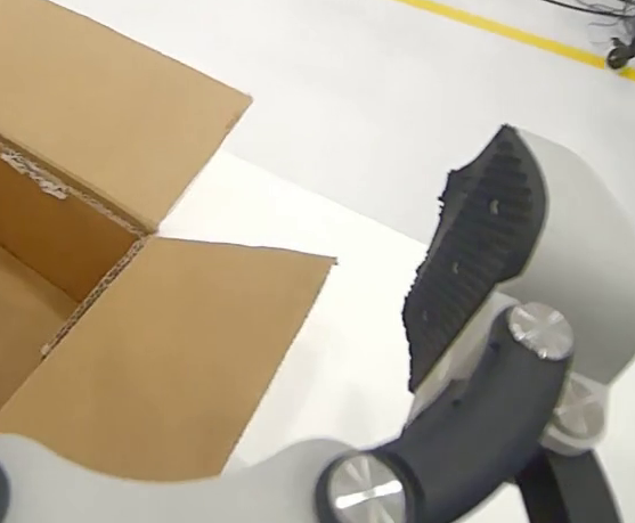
### Identify the one closer to the camera: point column 356, row 41 or point column 10, row 22.
Measured from the camera, the closer of point column 356, row 41 and point column 10, row 22 is point column 10, row 22.

### Looking at this photo, what's the depth of point column 13, row 448? No need to be exact.
The depth at point column 13, row 448 is 6 centimetres.

### how far past point column 462, row 229 is point column 338, row 106, depth-wise
No need to be exact.
Depth-wise, point column 338, row 106 exceeds point column 462, row 229 by 150 centimetres.

### If you measured straight from point column 356, row 41 to point column 190, row 135 with a ruler, what would you get? No need to be exact.
The direct distance between point column 356, row 41 and point column 190, row 135 works out to 166 centimetres.

### what is distance of point column 190, row 135 to the camera
No need to be exact.
The depth at point column 190, row 135 is 33 centimetres.

### How far away from the viewer does point column 100, row 157 sit? No need to be exact.
Measured from the camera, point column 100, row 157 is 32 centimetres away.

### Please compute the straight-line distance between point column 100, row 157 and point column 10, row 22. No need to be exact.
Going straight from point column 100, row 157 to point column 10, row 22 covers 16 centimetres.

### Estimate the real-world distance between point column 13, row 448 and point column 462, row 229. No need to be exact.
A straight line from point column 13, row 448 to point column 462, row 229 would be 8 centimetres long.

